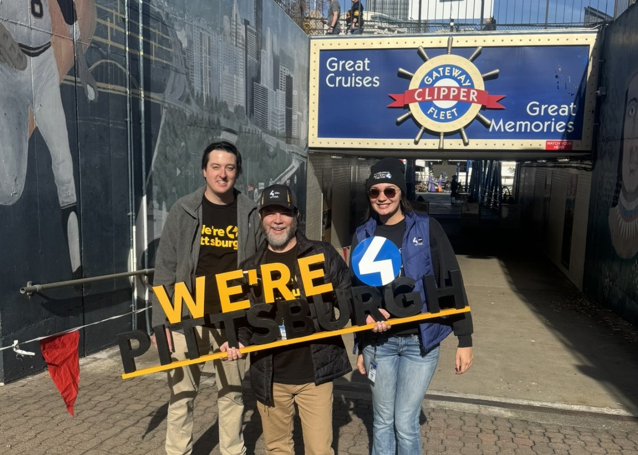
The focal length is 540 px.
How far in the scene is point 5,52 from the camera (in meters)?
4.47

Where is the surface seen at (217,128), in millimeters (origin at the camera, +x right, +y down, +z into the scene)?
(-1430, -1398, 7604)

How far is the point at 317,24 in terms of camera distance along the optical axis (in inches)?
541

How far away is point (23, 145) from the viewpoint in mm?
4666

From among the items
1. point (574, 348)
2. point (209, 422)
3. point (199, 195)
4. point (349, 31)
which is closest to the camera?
point (199, 195)

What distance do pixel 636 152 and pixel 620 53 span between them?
206cm

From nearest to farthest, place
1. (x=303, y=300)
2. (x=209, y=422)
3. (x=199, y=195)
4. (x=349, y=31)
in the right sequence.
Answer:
(x=303, y=300) → (x=199, y=195) → (x=209, y=422) → (x=349, y=31)

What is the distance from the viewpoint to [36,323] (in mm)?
4882

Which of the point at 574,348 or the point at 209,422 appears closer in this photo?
the point at 209,422

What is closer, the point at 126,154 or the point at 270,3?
the point at 126,154

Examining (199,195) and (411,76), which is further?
(411,76)

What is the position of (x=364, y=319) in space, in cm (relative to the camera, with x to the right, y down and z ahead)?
(24, 49, 289)

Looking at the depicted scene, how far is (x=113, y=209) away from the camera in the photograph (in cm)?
577

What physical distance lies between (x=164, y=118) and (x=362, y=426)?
4.16 meters

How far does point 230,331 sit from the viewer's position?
9.43 ft

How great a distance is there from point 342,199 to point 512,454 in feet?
38.5

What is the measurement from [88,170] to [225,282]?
323cm

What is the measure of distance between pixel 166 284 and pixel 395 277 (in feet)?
4.60

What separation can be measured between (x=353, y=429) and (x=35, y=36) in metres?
4.27

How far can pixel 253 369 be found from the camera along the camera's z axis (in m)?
2.95

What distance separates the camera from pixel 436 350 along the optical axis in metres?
3.05

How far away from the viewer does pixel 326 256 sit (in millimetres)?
2957

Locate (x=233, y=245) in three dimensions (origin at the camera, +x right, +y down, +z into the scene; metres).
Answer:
(-0.54, 0.11, 3.39)
